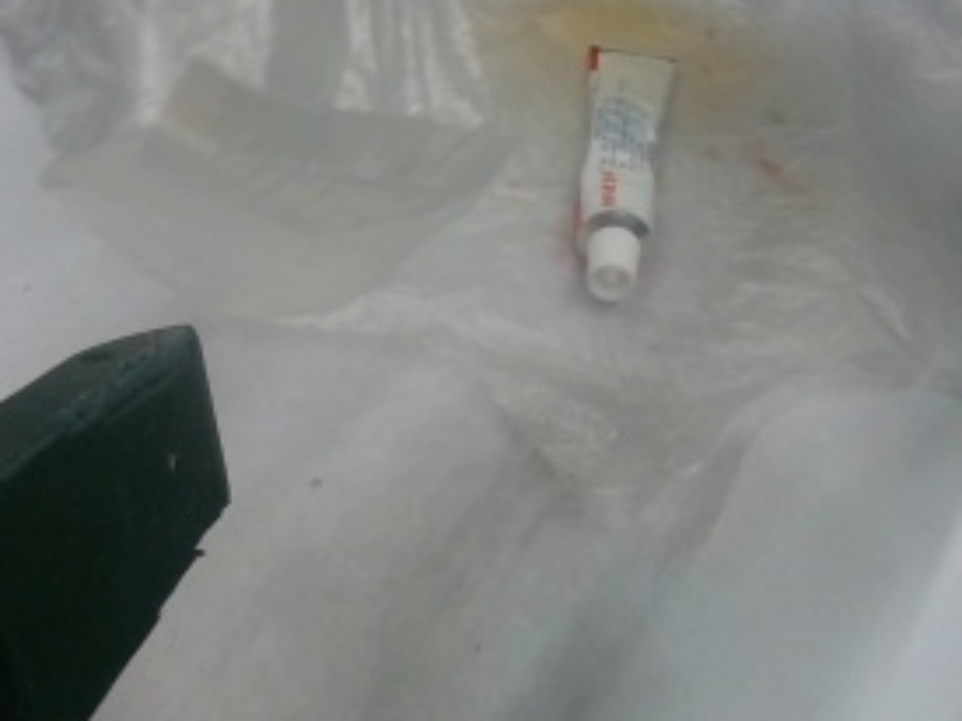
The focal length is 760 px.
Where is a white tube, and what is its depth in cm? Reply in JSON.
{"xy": [627, 75], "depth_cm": 27.9}
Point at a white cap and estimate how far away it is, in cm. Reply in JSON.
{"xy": [613, 246], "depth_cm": 21.4}
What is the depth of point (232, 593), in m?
0.158
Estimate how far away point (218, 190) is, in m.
0.225
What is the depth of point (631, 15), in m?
0.309
